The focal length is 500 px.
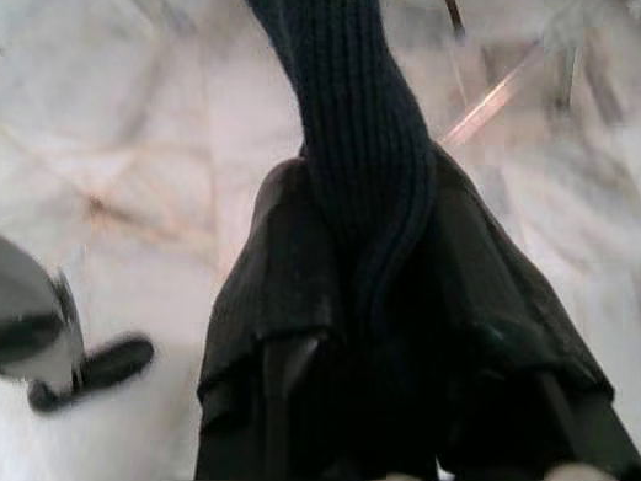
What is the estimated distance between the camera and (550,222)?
0.947m

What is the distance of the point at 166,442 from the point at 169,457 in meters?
0.020

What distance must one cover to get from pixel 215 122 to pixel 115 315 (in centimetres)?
40.2

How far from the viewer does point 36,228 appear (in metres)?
0.786

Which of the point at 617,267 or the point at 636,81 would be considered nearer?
the point at 617,267

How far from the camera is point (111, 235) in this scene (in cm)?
80.3

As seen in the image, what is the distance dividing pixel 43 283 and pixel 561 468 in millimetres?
421

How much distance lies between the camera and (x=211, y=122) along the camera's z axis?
936mm

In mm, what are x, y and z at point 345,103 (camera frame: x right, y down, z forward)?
(3, -16, 59)

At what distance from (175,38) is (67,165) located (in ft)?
1.136

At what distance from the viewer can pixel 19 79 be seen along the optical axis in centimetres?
90.0

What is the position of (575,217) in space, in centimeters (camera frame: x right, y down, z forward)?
(48.5, -4.5, 95.9)

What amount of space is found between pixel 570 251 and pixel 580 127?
1.058 ft

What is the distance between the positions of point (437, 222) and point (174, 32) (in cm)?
106.3

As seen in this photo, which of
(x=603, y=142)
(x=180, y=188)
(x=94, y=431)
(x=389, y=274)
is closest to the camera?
(x=389, y=274)

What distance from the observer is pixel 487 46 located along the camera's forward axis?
118.0 centimetres

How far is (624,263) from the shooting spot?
36.45 inches

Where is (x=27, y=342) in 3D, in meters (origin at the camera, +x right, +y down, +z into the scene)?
(-0.243, 0.085, 0.411)

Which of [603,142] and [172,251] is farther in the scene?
[603,142]

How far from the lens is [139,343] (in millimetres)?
725

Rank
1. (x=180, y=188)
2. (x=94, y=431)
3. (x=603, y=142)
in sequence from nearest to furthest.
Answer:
(x=94, y=431)
(x=180, y=188)
(x=603, y=142)

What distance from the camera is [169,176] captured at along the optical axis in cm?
86.8

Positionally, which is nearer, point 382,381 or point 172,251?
point 382,381
